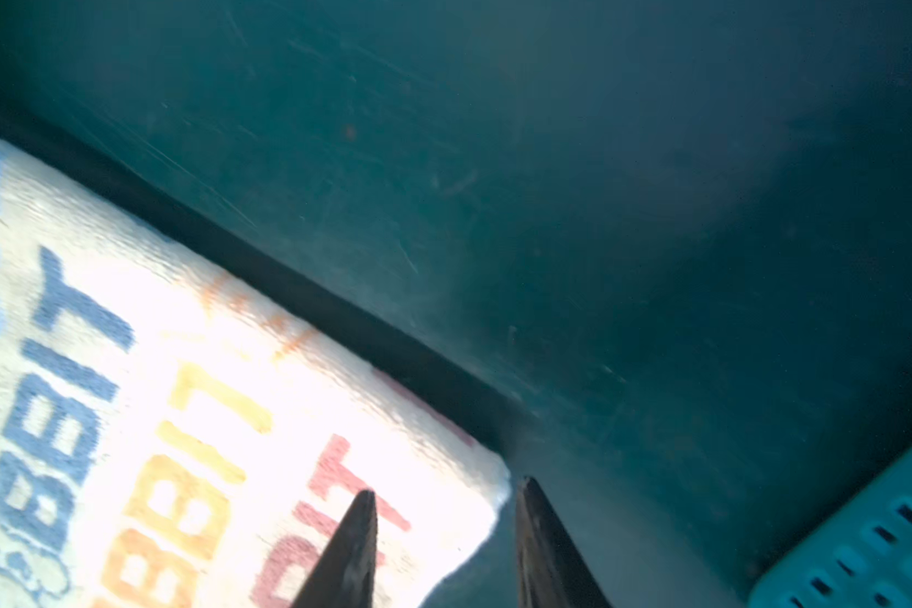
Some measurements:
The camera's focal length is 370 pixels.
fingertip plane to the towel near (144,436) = 1.9 inches.
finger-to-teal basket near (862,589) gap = 5.1 inches.
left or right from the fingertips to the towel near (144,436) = Left.
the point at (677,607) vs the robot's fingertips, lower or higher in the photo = Lower.
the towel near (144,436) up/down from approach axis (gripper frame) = 0.9 inches down.
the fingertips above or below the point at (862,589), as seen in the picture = Above.
